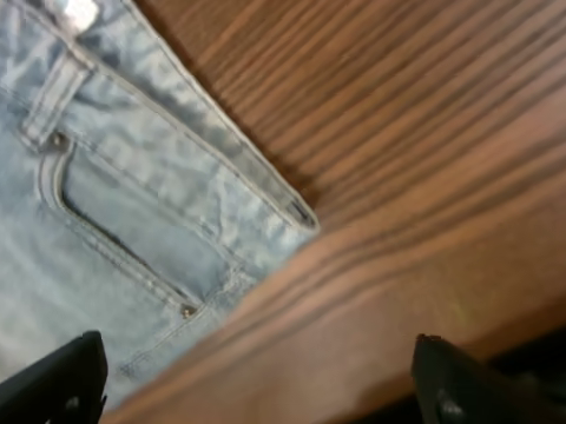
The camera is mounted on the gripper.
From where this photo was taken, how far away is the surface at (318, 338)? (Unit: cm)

roughly 23.2 centimeters

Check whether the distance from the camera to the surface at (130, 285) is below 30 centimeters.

yes

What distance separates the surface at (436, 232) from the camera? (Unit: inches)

roughly 7.6 inches

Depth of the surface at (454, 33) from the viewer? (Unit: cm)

roughly 15.0 centimeters

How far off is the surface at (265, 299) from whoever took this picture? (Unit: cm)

roughly 22.1 centimeters

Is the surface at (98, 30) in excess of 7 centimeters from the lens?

yes

